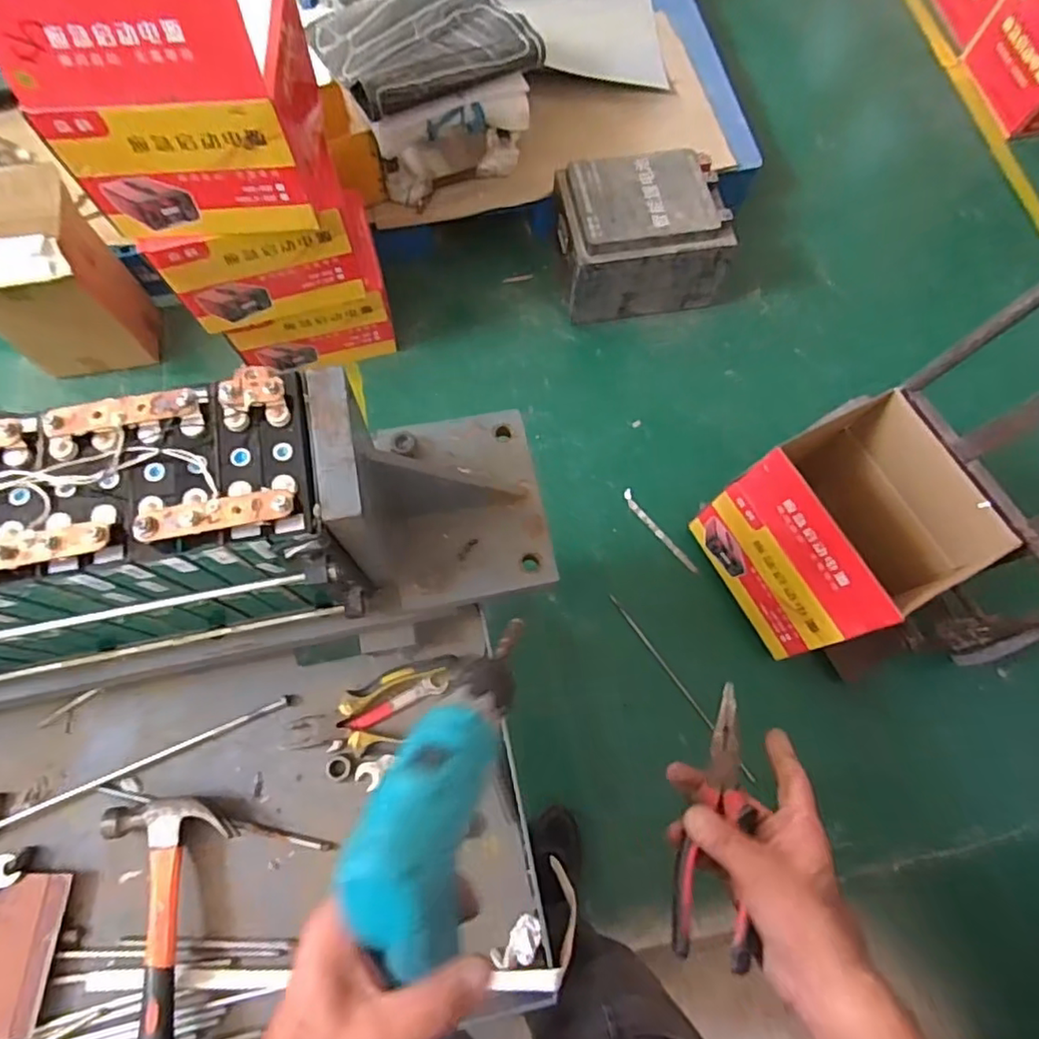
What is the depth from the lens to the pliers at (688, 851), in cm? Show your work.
Edges: (732, 683), (732, 970)
Real size parallel to the image plane ≈ 21.4 cm
Apparent size = 970 - 683 = 287 px
Focal length ≈ 610 px
Depth = focal length * real size / apparent size = 610 * 21.4 / 287 = 45.5 cm
